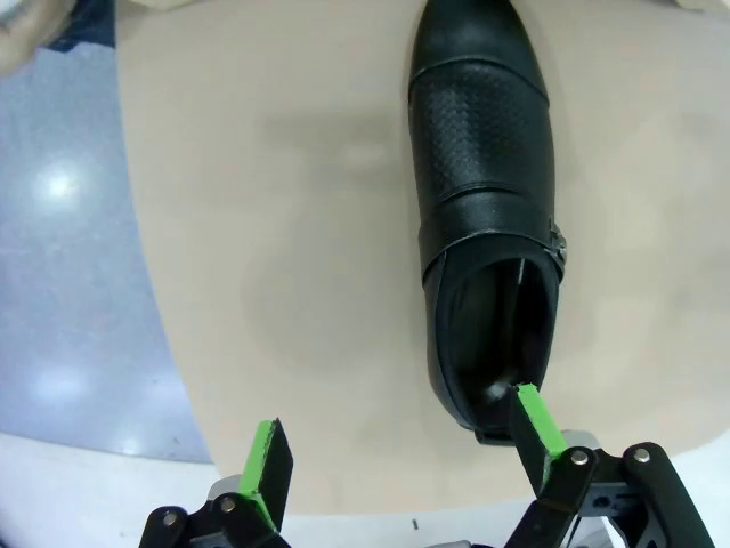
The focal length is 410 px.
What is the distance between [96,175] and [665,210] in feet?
4.79

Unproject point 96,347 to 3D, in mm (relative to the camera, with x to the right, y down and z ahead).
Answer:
(-1080, 264, 1389)

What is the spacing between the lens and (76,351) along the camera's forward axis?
4.603 ft

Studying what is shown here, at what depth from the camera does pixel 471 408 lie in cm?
22.9

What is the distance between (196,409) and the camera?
0.34 metres

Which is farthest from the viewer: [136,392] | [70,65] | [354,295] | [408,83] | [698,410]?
[136,392]

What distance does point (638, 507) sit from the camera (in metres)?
0.08

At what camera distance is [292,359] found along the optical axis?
320mm

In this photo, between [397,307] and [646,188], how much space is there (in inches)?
8.47

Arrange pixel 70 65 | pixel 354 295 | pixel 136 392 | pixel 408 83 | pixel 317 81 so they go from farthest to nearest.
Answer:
pixel 136 392 → pixel 70 65 → pixel 354 295 → pixel 317 81 → pixel 408 83

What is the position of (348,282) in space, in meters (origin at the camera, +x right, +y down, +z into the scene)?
(-0.014, 0.001, 0.296)

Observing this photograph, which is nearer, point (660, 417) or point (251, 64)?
point (251, 64)

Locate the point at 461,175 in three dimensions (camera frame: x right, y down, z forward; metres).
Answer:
(0.046, -0.052, 0.195)

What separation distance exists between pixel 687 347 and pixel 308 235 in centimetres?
36.2

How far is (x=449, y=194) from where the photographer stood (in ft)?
0.65

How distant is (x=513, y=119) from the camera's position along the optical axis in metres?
0.20

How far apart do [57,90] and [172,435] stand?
143.0 cm

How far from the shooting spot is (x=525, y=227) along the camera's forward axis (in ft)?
0.62

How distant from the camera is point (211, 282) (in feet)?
0.97

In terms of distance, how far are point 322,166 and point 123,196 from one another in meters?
1.20

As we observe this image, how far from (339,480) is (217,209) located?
27.3cm

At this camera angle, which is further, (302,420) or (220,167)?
(302,420)
